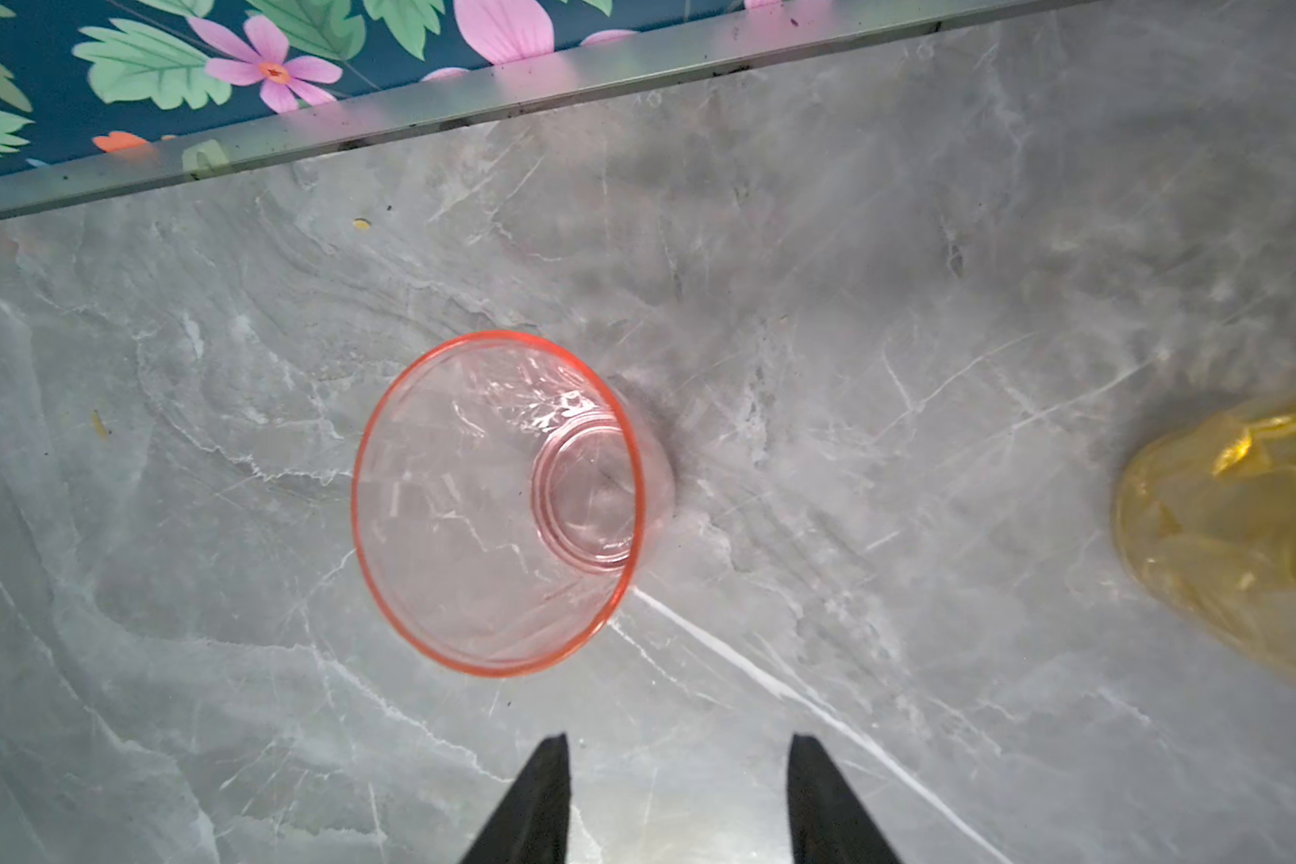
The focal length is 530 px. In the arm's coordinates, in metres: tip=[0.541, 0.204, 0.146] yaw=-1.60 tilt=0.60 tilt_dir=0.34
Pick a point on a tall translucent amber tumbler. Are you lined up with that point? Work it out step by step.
Tall translucent amber tumbler: pixel (1260, 501)
Spot straight below the gripper: (739, 622)
Offset right in the picture ≈ 0.123 m
Offset up in the picture ≈ 0.043 m
Picture right, in the arm's axes = (cos(yaw), sin(yaw)) = (cos(-1.60), sin(-1.60)) = (-0.029, -1.000)
Picture up, in the arm's axes = (-sin(yaw), cos(yaw)) = (1.000, -0.029)
Move = offset right * picture right + offset up * picture up = 0.123 * (-0.029, -1.000) + 0.043 * (1.000, -0.029) = (0.039, -0.124) m
Goal = tip + move = (0.541, 0.204) + (0.039, -0.124) = (0.580, 0.080) m
Distance to move = sqrt(0.039^2 + (-0.124)^2) = 0.130 m
Lined up (within 0.02 m)? 0.130 >= 0.02, so no
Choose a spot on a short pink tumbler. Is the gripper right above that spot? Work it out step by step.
Short pink tumbler: pixel (514, 487)
Spot straight below the gripper: (739, 622)
Offset right in the picture ≈ -0.097 m
Offset up in the picture ≈ 0.051 m
Picture right, in the arm's axes = (cos(yaw), sin(yaw)) = (cos(-1.60), sin(-1.60)) = (-0.029, -1.000)
Picture up, in the arm's axes = (-sin(yaw), cos(yaw)) = (1.000, -0.029)
Move = offset right * picture right + offset up * picture up = -0.097 * (-0.029, -1.000) + 0.051 * (1.000, -0.029) = (0.054, 0.096) m
Goal = tip + move = (0.541, 0.204) + (0.054, 0.096) = (0.595, 0.300) m
Distance to move = sqrt(0.054^2 + 0.096^2) = 0.110 m
Lined up (within 0.02 m)? 0.110 >= 0.02, so no
